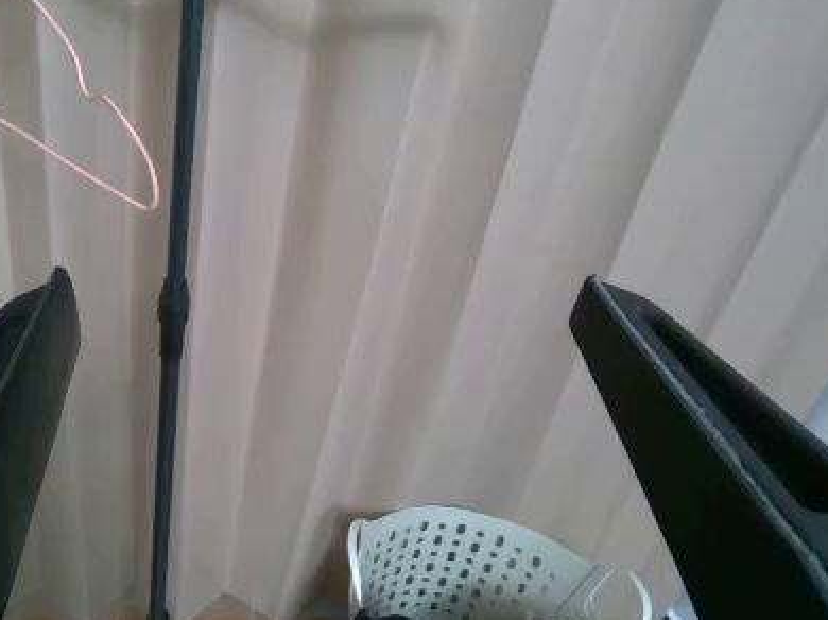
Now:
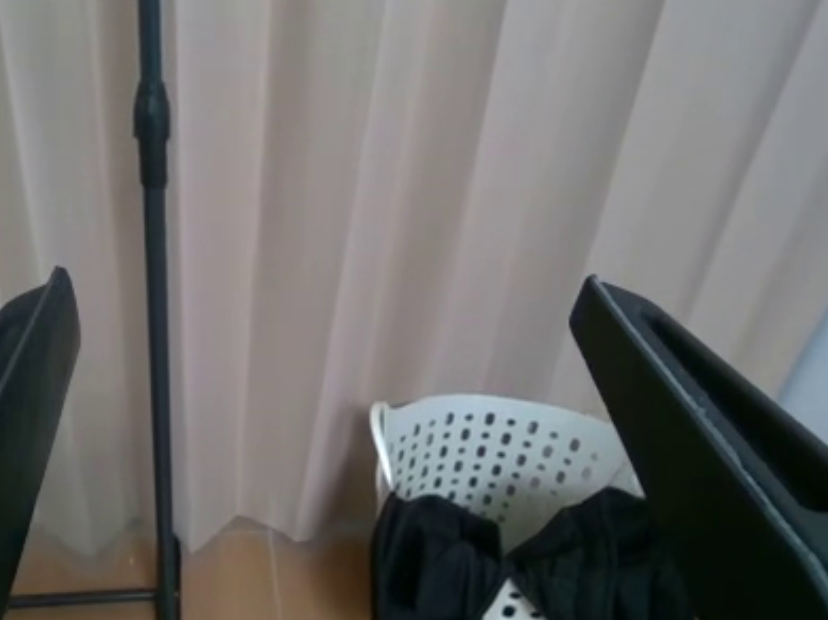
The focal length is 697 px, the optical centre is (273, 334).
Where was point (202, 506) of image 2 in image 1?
[192, 583]
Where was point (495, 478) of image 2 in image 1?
[463, 581]
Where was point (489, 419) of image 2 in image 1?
[460, 529]
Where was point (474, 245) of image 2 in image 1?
[455, 386]
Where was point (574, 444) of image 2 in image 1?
[535, 561]
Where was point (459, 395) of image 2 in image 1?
[435, 507]
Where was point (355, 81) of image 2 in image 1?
[356, 252]
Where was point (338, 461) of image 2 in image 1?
[321, 555]
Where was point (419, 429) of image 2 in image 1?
[395, 535]
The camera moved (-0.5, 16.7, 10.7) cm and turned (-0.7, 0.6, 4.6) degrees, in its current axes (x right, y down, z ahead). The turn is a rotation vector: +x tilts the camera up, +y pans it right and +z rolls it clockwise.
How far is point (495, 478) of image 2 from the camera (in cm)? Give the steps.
Match in image 1: (463, 581)
Lens distortion: small
With the camera's turn undone = (463, 581) rotated by (0.7, -0.6, -4.6) degrees = (473, 555)
Disparity in y = 555 − 478 = 77 px
Pixels from centre = 555 − 334 = 221 px
Depth = (focal length × move down − pixels from centre × move ahead) ÷ disparity = (697 × 16.7 − 221 × 10.7) ÷ 77 = (11639.9 − 2364.7) ÷ 77 = 9275.2 ÷ 77 = 120.5 cm
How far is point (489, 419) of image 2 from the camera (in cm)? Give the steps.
Match in image 1: (460, 529)
Lens distortion: small
With the camera's turn undone = (460, 529) rotated by (0.7, -0.6, -4.6) degrees = (466, 504)
Disparity in y = 504 − 419 = 85 px
Pixels from centre = 504 − 334 = 170 px
Depth = (focal length × move down − pixels from centre × move ahead) ÷ disparity = (697 × 16.7 − 170 × 10.7) ÷ 85 = (11639.9 − 1819) ÷ 85 = 9820.9 ÷ 85 = 115.5 cm
